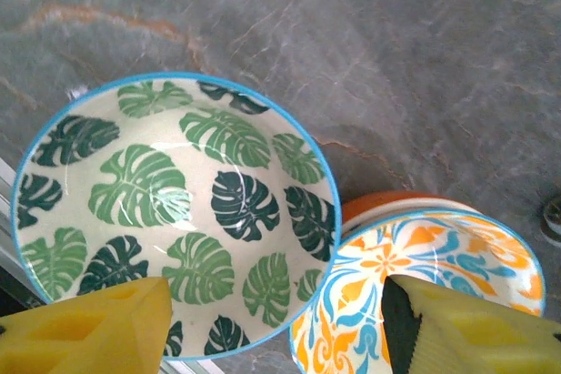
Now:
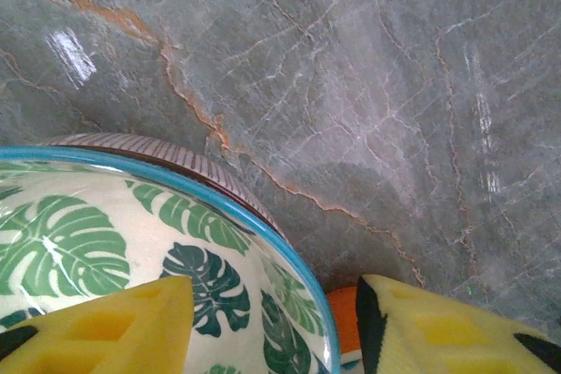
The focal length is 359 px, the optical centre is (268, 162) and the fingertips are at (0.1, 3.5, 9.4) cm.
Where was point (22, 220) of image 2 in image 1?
[116, 165]
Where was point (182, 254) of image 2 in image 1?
[224, 180]
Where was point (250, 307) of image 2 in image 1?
[279, 208]
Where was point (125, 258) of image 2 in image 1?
[186, 190]
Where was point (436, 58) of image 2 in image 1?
[378, 15]
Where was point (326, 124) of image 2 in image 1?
[310, 76]
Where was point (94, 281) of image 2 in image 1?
[166, 212]
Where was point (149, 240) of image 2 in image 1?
[201, 172]
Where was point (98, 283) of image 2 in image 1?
[169, 213]
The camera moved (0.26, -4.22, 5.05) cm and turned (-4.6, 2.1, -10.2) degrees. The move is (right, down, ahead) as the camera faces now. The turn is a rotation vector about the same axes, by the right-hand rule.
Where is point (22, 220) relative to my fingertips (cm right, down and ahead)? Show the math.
In image 1: (116, 165)
Lens distortion: small
Without the rotation = (116, 165) rotated by (4.6, -2.1, 10.2) degrees = (104, 107)
Disparity in y = 107 − 220 = -113 px
Pixels from centre = 107 − 162 = -55 px
Depth = (focal length × move down − pixels from centre × move ahead) / disparity = (359 × (-4.22) − (-55) × 5.05) / (-113) = (-1514.98 − (-277.75)) / (-113) = -1237.23 / (-113) = 10.9 cm
Right of the camera = (x − centre x) × depth / focal length = (22 − 268) × 10.9 / 359 = -7.5 cm
Down from the camera = (y − centre y) × depth / focal length = (220 − 162) × 10.9 / 359 = 1.8 cm
Offset = (right, down, depth) − fingertips = (-7.5, 1.8, 10.9) − (0.1, 3.5, 9.4) = (-7.6, -1.7, 1.5) cm
If I closed now, would that point be between the fingertips? no
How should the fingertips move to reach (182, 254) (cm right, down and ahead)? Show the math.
In image 1: (224, 180)
Lens distortion: small
Without the rotation = (224, 180) rotated by (4.6, -2.1, 10.2) degrees = (211, 142)
Disparity in y = 142 − 254 = -112 px
Pixels from centre = 142 − 162 = -20 px
Depth = (focal length × move down − pixels from centre × move ahead) / disparity = (359 × (-4.22) − (-20) × 5.05) / (-112) = (-1514.98 − (-101)) / (-112) = -1413.98 / (-112) = 12.6 cm
Right of the camera = (x − centre x) × depth / focal length = (182 − 268) × 12.6 / 359 = -3.0 cm
Down from the camera = (y − centre y) × depth / focal length = (254 − 162) × 12.6 / 359 = 3.2 cm
Offset = (right, down, depth) − fingertips = (-3.0, 3.2, 12.6) − (0.1, 3.5, 9.4) = (-3.1, -0.3, 3.2) cm
If I closed now, would that point be between the fingertips? no
